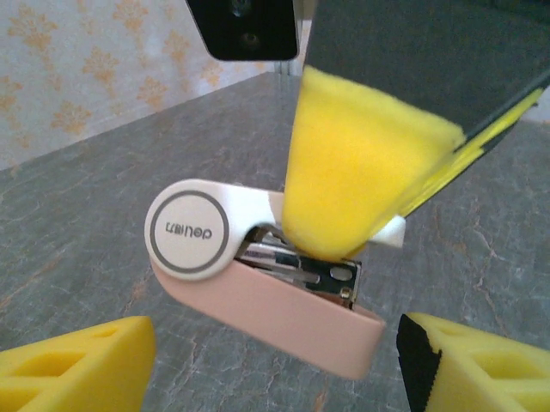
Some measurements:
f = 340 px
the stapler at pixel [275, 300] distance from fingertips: 1.6 cm
